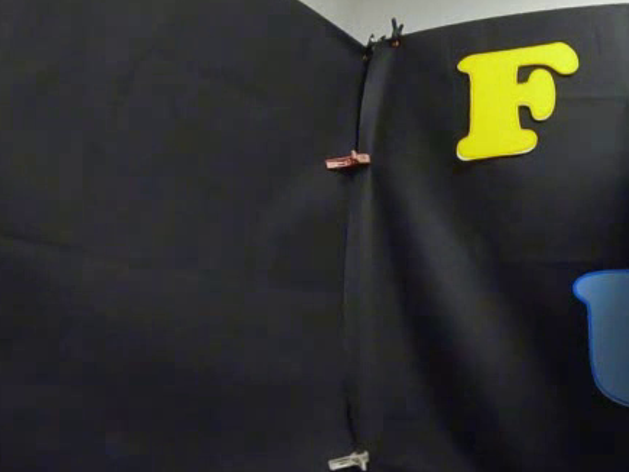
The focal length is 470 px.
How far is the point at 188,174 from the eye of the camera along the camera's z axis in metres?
0.772

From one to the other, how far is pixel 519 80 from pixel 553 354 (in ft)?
2.264

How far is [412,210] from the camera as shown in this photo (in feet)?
3.204

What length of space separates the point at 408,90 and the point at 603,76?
18.14 inches

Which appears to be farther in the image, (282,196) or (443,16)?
(443,16)

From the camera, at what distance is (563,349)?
30.18 inches

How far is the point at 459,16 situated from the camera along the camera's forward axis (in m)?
1.139

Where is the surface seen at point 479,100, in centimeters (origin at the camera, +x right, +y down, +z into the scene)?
(34.1, -35.1, 95.7)

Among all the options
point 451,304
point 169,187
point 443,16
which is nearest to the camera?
point 169,187

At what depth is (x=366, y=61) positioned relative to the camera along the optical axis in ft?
3.747

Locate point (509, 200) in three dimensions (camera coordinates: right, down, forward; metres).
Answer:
(0.391, -0.086, 0.878)

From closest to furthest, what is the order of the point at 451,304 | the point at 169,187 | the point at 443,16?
the point at 169,187, the point at 451,304, the point at 443,16

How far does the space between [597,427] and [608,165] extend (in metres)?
0.612

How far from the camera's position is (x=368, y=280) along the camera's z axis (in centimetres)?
100.2

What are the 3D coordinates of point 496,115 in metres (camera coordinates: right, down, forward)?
(0.373, -0.307, 0.926)

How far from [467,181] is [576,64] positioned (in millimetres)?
396

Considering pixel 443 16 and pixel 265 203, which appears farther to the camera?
pixel 443 16

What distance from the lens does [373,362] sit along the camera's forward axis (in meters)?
0.967

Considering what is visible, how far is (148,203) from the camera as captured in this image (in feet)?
2.339

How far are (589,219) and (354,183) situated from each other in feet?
1.727

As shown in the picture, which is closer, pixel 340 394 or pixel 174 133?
pixel 174 133

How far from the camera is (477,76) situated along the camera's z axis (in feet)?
3.199

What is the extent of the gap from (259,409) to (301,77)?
2.437ft
